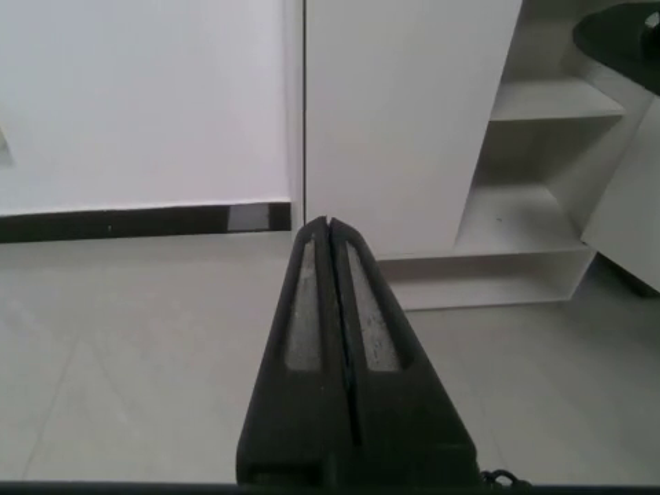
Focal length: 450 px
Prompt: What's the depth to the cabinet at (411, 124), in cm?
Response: 63.0 centimeters.

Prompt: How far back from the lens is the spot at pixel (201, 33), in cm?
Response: Estimated at 77.2 centimeters.

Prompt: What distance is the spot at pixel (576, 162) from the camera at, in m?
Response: Estimated at 0.855 meters.

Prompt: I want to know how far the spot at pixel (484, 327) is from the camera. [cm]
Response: Approximately 87.8 centimeters.

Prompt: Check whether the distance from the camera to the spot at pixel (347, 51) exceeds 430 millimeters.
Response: yes

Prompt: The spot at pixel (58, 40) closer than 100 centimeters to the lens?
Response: yes

